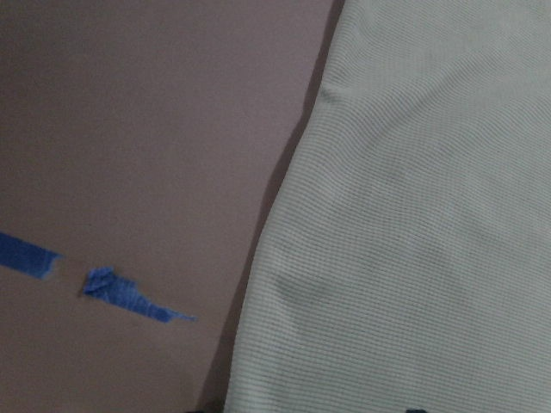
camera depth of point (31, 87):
15cm.
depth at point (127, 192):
15cm.
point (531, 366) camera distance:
21cm.
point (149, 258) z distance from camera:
15cm.
